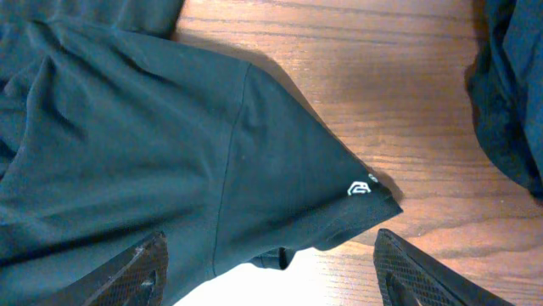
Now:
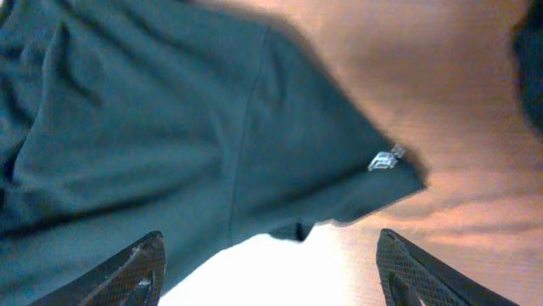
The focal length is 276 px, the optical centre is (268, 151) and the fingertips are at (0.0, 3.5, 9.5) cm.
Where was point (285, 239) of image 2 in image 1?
[268, 267]
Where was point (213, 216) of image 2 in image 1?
[198, 245]
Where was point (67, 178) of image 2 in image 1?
[46, 211]
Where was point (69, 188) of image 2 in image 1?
[47, 221]
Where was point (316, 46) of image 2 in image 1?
[294, 81]
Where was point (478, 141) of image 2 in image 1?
[444, 170]
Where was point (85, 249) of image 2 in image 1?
[63, 279]
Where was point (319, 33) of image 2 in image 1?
[297, 69]
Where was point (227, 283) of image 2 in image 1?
out of view
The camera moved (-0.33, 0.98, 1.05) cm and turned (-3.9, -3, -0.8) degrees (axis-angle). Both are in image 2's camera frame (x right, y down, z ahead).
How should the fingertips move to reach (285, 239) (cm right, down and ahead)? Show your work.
Same point in image 1: (268, 267)
Lens distortion: small
Corrected for the turn = (268, 267) rotated by (3.9, 3, 0.8) degrees = (281, 246)
Shift in y = 246 - 239 = 7 px, too small to triangulate
Estimated depth ≈ 23.7 cm
Right of the camera = (x - centre x) * depth / focal length = (285 - 268) * 23.7 / 276 = 1.5 cm
Down from the camera = (y - centre y) * depth / focal length = (239 - 151) * 23.7 / 276 = 7.6 cm
Offset = (right, down, depth) - fingertips = (1.5, 7.6, 23.7) - (0.0, 3.5, 9.5) = (1.5, 4.1, 14.2) cm
Is that point where the fingertips would close? no
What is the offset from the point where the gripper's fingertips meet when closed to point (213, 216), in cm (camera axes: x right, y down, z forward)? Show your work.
Same point in image 1: (198, 245)
Lens distortion: small
Corrected for the turn = (198, 245) rotated by (3.9, 3, 0.8) degrees = (213, 223)
Shift in y = 223 - 216 = 7 px, too small to triangulate
Estimated depth ≈ 24.3 cm
Right of the camera = (x - centre x) * depth / focal length = (213 - 268) * 24.3 / 276 = -4.8 cm
Down from the camera = (y - centre y) * depth / focal length = (216 - 151) * 24.3 / 276 = 5.7 cm
Offset = (right, down, depth) - fingertips = (-4.8, 5.7, 24.3) - (0.0, 3.5, 9.5) = (-4.8, 2.2, 14.8) cm
Is that point where the fingertips would close? no
